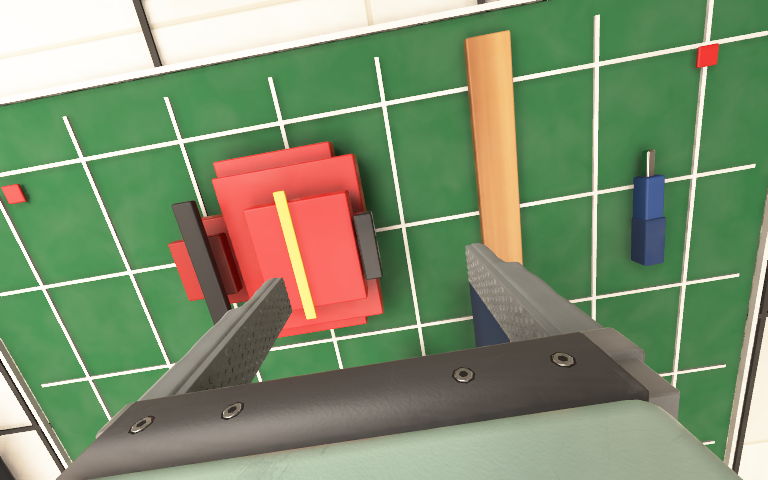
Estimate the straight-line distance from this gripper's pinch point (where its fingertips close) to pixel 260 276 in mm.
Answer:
162

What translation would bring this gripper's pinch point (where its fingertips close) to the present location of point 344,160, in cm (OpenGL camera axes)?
(-3.0, 9.4, -8.4)

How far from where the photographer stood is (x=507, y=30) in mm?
267

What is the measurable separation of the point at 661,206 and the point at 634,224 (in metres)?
0.027

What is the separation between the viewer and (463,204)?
0.315 meters

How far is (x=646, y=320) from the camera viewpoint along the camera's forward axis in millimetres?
353

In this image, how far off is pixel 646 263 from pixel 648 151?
0.371 feet

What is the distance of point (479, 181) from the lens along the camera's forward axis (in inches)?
11.82

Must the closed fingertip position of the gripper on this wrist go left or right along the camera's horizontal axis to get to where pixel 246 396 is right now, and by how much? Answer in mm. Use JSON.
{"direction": "left", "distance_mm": 27}

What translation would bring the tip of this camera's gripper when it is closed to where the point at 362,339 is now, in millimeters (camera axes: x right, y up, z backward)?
(-21, -93, -171)

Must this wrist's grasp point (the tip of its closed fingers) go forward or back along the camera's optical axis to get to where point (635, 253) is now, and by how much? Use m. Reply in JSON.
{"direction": "forward", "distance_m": 0.140}

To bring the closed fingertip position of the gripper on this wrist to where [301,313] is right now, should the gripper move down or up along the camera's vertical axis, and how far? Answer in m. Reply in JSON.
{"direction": "down", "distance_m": 0.051}

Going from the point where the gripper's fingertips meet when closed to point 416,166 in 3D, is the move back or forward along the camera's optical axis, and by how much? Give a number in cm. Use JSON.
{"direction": "forward", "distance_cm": 12.0}

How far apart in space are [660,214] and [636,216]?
18 mm

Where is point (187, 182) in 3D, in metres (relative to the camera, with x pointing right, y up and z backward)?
(-0.199, 0.058, -0.306)

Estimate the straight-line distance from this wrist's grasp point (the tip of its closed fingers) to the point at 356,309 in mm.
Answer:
133

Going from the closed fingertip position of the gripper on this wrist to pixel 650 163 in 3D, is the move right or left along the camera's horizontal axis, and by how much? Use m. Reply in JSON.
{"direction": "right", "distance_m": 0.264}

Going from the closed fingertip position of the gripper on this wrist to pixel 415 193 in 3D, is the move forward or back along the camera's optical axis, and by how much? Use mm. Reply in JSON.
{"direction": "forward", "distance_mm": 127}

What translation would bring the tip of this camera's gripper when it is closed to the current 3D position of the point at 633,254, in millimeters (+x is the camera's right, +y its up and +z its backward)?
(274, 8, -143)

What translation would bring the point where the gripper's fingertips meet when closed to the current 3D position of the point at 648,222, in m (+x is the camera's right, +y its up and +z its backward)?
(0.268, 0.041, -0.118)
